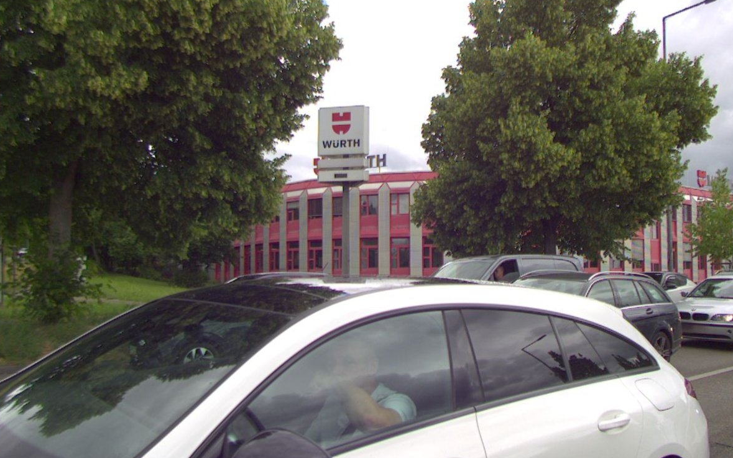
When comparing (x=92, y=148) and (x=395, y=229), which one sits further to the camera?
(x=395, y=229)

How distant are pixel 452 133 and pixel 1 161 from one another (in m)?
12.9

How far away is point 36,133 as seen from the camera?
1204 centimetres

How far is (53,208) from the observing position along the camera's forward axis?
12186 millimetres

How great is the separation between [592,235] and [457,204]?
184 inches

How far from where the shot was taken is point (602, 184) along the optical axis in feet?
59.1

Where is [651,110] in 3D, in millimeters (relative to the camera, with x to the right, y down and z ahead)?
(7674, -3061, 16724)

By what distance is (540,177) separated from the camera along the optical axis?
16.8 meters

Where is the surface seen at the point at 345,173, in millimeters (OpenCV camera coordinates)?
(-888, -2306, 27140)

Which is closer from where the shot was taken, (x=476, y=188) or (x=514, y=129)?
(x=514, y=129)

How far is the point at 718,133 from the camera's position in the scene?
19.1 meters

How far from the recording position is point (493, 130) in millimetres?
17820

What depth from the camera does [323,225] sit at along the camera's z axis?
42.5 metres

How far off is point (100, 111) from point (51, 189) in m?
3.19

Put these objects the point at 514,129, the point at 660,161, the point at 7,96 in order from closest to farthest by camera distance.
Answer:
the point at 7,96 → the point at 514,129 → the point at 660,161

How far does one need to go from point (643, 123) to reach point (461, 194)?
211 inches

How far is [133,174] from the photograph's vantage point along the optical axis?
1138cm

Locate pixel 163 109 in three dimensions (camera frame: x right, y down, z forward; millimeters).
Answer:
(-3041, -1709, 9352)

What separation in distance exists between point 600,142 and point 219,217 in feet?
35.4

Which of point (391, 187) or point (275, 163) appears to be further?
point (391, 187)

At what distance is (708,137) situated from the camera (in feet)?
63.4

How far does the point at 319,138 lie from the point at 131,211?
50.6 ft

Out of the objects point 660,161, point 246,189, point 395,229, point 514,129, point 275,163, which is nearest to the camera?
point 246,189
